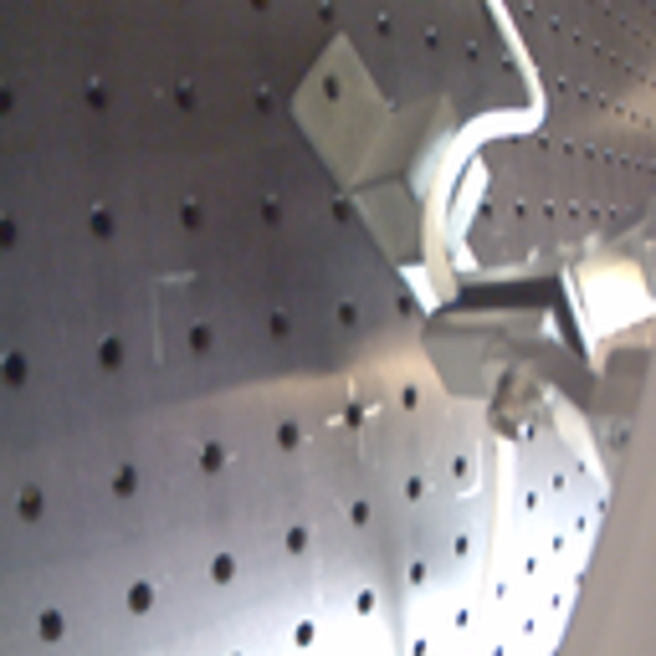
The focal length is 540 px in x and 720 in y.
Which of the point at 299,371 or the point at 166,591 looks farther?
the point at 299,371

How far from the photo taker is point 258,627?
15.0 centimetres

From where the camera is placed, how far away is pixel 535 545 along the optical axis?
0.236 meters

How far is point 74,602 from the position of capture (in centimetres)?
11.9

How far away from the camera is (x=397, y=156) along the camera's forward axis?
0.152m

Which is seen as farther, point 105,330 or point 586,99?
point 586,99

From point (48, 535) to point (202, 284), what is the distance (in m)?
0.063

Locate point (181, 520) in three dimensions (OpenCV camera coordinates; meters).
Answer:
(-0.040, 0.038, 0.136)

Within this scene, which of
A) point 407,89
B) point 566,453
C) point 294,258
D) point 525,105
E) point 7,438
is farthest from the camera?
point 566,453

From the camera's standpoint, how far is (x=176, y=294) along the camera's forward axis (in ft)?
0.445

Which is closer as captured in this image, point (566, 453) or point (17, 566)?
point (17, 566)

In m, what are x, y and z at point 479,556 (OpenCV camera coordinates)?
(0.060, 0.069, 0.209)

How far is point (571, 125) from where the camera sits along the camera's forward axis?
0.253m

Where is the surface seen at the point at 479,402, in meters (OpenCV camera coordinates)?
(0.058, 0.021, 0.208)

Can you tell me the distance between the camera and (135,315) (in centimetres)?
12.9

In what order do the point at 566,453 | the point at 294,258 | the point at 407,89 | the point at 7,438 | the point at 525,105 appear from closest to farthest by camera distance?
the point at 7,438
the point at 294,258
the point at 407,89
the point at 525,105
the point at 566,453

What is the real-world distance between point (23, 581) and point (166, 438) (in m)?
0.047

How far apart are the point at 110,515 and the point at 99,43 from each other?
90 millimetres

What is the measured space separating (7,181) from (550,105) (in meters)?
0.233

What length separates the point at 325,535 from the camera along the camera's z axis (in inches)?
6.45

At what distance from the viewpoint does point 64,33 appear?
0.379 feet

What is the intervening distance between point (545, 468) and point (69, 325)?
20.9 cm
